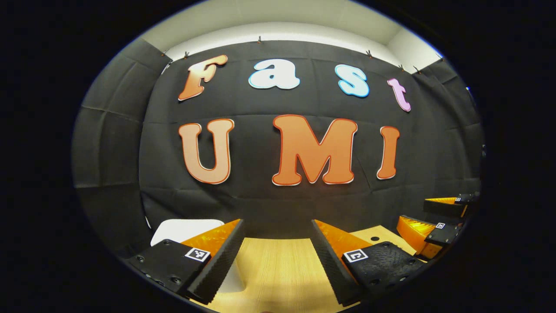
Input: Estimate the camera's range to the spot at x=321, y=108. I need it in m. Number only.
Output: 0.425
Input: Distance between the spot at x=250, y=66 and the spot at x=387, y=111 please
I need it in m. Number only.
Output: 0.605
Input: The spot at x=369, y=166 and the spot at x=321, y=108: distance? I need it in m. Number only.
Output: 0.309
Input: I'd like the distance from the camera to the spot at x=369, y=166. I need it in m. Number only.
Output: 0.453
